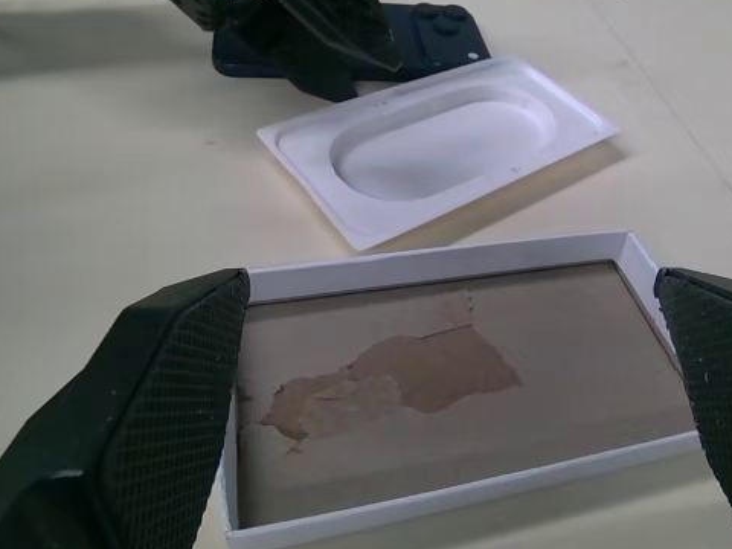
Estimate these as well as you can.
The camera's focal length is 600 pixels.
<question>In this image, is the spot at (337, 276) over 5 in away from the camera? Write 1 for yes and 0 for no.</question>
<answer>1</answer>
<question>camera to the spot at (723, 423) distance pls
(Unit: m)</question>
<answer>0.080 m</answer>
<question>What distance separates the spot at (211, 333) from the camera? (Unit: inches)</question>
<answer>3.4 in</answer>
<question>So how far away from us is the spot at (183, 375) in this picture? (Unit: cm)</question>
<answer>7.5 cm</answer>
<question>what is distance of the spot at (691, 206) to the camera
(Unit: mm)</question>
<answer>299 mm</answer>
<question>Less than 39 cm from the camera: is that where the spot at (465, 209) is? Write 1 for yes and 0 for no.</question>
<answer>1</answer>
